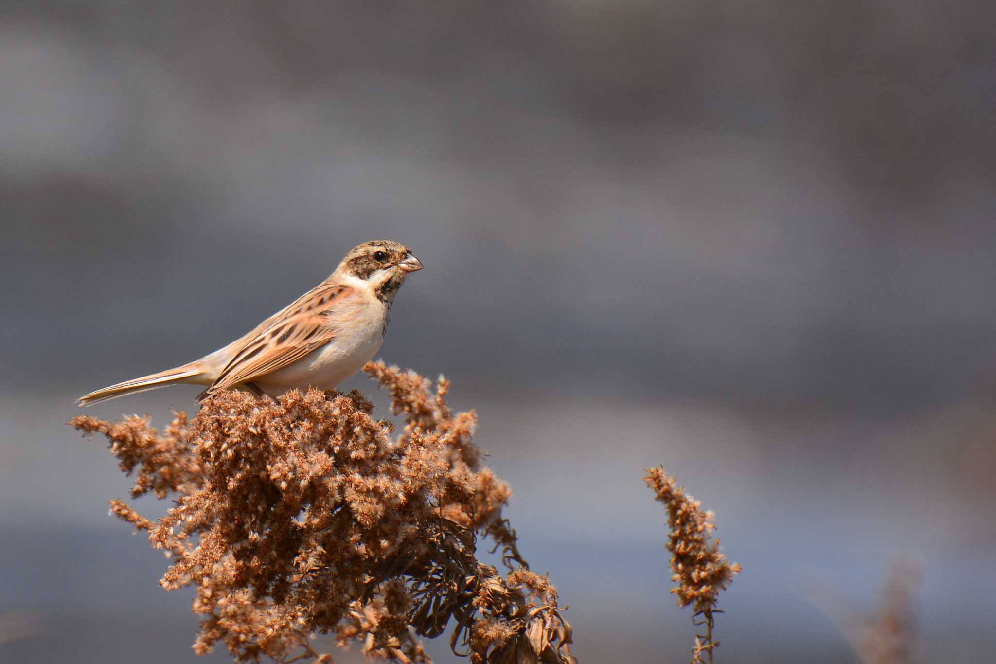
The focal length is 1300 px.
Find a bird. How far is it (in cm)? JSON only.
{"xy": [301, 332], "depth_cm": 48.1}
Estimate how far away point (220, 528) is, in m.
0.343
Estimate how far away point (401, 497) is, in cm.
33.7
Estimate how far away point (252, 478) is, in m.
0.344
